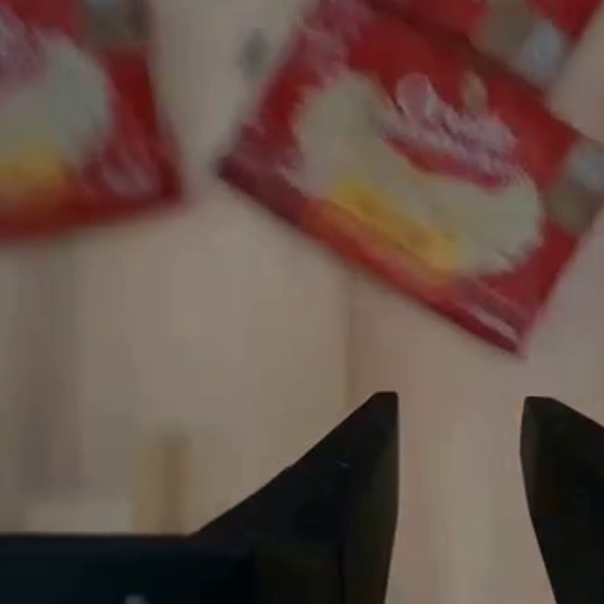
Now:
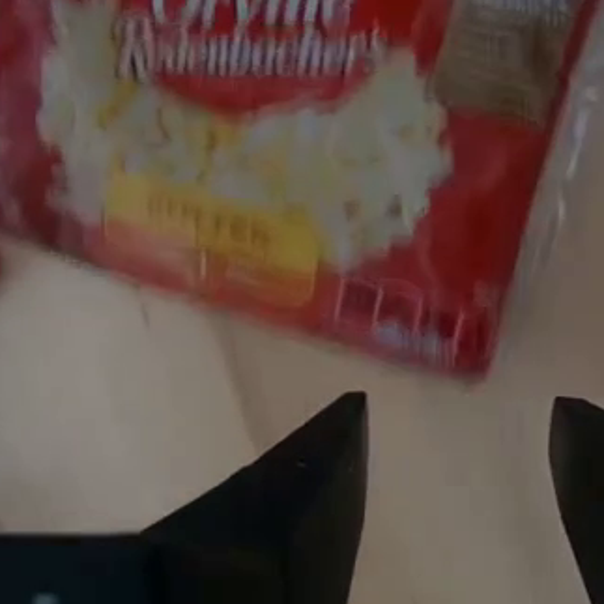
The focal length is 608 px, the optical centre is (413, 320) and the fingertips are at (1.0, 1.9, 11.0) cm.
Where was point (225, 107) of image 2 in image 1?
[423, 165]
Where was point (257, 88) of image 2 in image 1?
[447, 164]
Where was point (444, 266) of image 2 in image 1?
[522, 290]
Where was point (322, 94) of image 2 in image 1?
[484, 182]
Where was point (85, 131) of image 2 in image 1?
[326, 142]
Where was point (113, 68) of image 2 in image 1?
[360, 116]
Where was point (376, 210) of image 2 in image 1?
[494, 250]
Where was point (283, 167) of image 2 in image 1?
[449, 209]
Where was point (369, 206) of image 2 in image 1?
[491, 247]
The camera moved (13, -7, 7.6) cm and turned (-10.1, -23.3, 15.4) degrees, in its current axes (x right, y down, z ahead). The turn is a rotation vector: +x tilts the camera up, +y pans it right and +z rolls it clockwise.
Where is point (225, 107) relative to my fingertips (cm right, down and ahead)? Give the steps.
In image 1: (423, 165)
Lens distortion: small
Without the rotation = (423, 165) rotated by (10.1, 23.3, -15.4) degrees = (627, -8)
Parallax in x = 627 - 225 = 402 px
Pixels from centre = 627 - 413 = 214 px
Depth = (focal length * move right - pixels from centre * move ahead) / parallax = (608 * 13 - 214 * 7.6) / 402 = (7904 - 1626.4) / 402 = 6277.6 / 402 = 15.6 cm
Right of the camera = (x - centre x) * depth / focal length = (225 - 413) * 15.6 / 608 = -4.8 cm
Down from the camera = (y - centre y) * depth / focal length = (107 - 320) * 15.6 / 608 = -5.5 cm
From the fingertips = (right, down, depth) - fingertips = (-4.8, -5.5, 15.6) - (1.0, 1.9, 11.0) = (-5.8, -7.4, 4.6) cm
Is that point where the fingertips would close? no
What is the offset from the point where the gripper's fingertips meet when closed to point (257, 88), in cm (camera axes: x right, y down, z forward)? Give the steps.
In image 1: (447, 164)
Lens distortion: small
Without the rotation = (447, 164) rotated by (10.1, 23.3, -15.4) degrees = (656, -21)
Parallax in x = 656 - 257 = 399 px
Pixels from centre = 656 - 413 = 243 px
Depth = (focal length * move right - pixels from centre * move ahead) / parallax = (608 * 13 - 243 * 7.6) / 399 = (7904 - 1846.8) / 399 = 6057.2 / 399 = 15.2 cm
Right of the camera = (x - centre x) * depth / focal length = (257 - 413) * 15.2 / 608 = -3.9 cm
Down from the camera = (y - centre y) * depth / focal length = (88 - 320) * 15.2 / 608 = -5.8 cm
From the fingertips = (right, down, depth) - fingertips = (-3.9, -5.8, 15.2) - (1.0, 1.9, 11.0) = (-4.9, -7.7, 4.2) cm
Is that point where the fingertips would close? no
